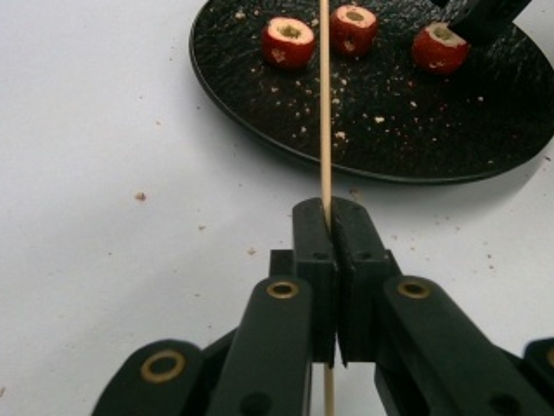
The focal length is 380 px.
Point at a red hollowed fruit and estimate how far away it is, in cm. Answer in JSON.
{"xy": [442, 47], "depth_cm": 21.2}
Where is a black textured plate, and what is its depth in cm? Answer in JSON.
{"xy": [428, 129], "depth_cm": 19.4}
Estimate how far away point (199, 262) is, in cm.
15.1
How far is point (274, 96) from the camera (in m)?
0.20
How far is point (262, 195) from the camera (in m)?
0.17
